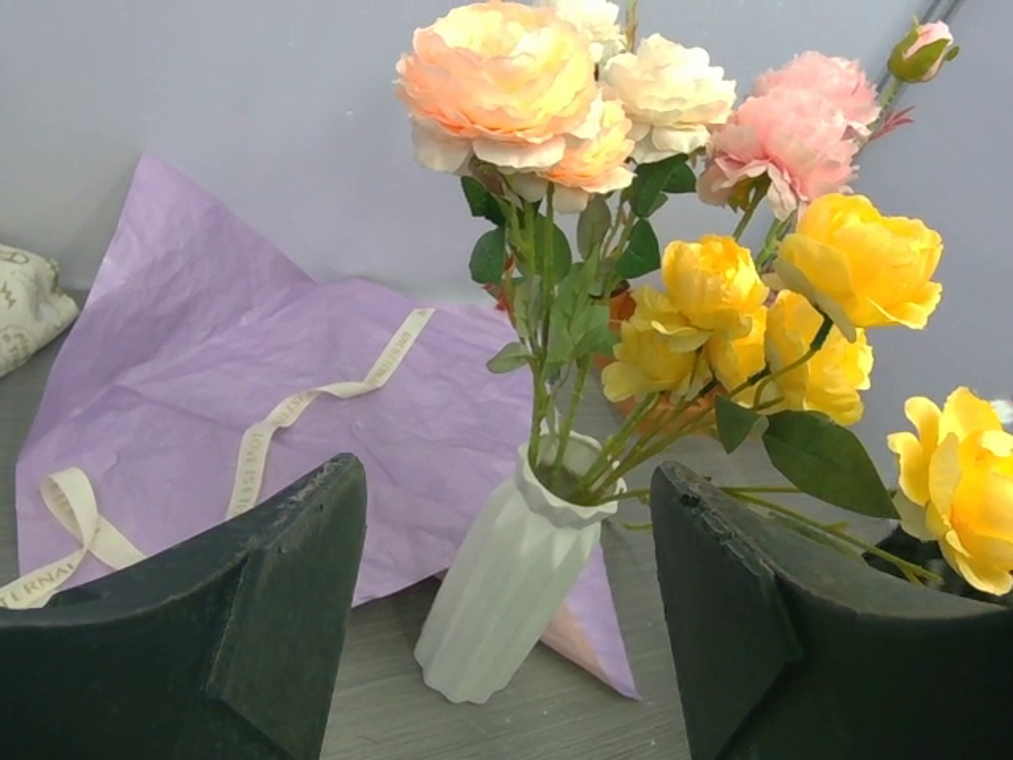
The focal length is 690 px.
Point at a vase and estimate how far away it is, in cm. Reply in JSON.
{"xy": [532, 537], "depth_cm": 41.4}
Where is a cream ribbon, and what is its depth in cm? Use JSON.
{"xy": [65, 490], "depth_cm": 51.7}
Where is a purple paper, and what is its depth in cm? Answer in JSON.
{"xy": [211, 333], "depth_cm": 72.6}
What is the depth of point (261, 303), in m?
0.784
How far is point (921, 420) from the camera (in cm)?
24.0
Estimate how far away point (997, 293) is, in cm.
81.1
